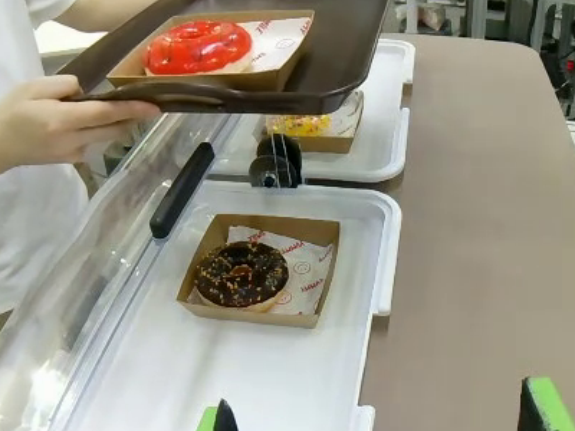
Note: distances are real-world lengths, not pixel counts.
How far do you reckon the spot at [479, 55] is from the spot at [476, 375]? approximately 71.7 cm
The spot at [476, 375] or the spot at [357, 253]: which one is nearer the camera? the spot at [476, 375]
Identify whichever of the spot at [479, 55] and the spot at [361, 148] lies farther from the camera. the spot at [479, 55]
Tell me how far into the scene the spot at [567, 99] sits, measured from the camera. approximately 233.1 cm
The spot at [557, 16] vs the spot at [65, 384]: is the first one nearer the camera? nope
Report the point-to-point distance between the spot at [361, 148] and the spot at [557, 16]. approximately 253.9 cm
